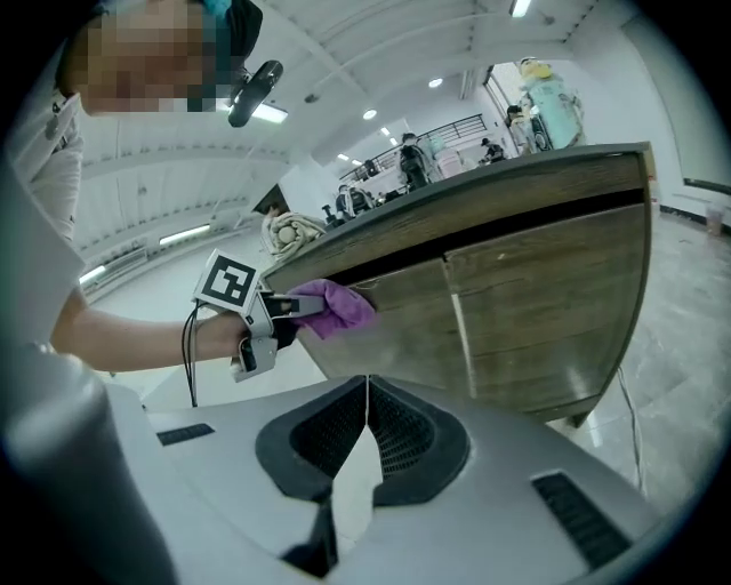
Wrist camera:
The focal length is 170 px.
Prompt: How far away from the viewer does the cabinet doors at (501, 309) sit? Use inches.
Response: 9 inches

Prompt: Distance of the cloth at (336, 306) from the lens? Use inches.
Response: 11 inches

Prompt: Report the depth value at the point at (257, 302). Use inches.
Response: 8 inches

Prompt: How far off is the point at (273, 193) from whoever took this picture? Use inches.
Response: 135 inches

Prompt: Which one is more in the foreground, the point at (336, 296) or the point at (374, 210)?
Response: the point at (374, 210)

